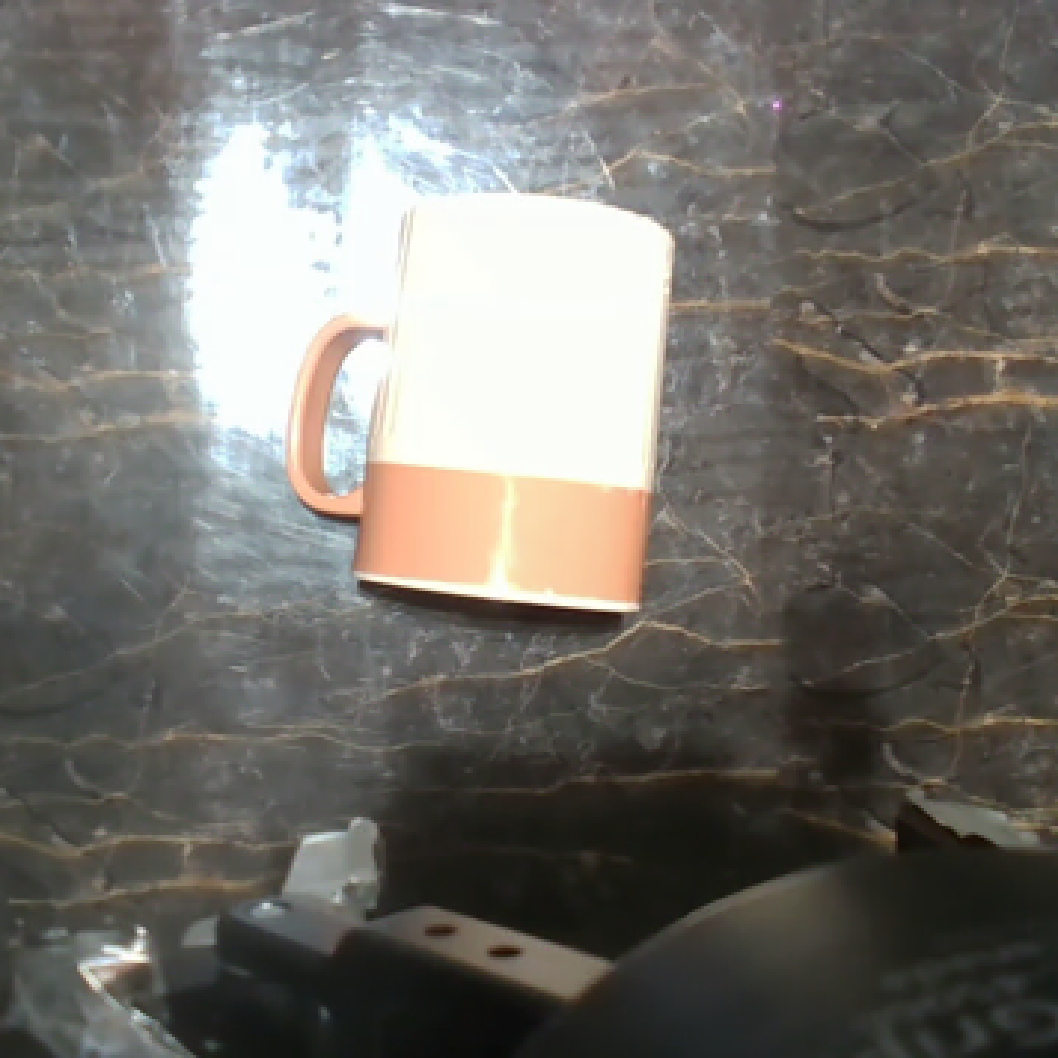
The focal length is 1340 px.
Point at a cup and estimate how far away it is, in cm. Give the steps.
Pixel: (503, 405)
Edges: (456, 596), (499, 194)
Size in pixels = sqrt((499 - 456)**2 + (596 - 194)**2) = 404 px
Physical size ~ 10.6 cm
Distance from the camera = focal length * physical size / size in pixels = 1340 * 10.6 / 404 = 35.2 cm
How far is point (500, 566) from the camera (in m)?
0.35
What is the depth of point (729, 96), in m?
0.42
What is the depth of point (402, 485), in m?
0.36
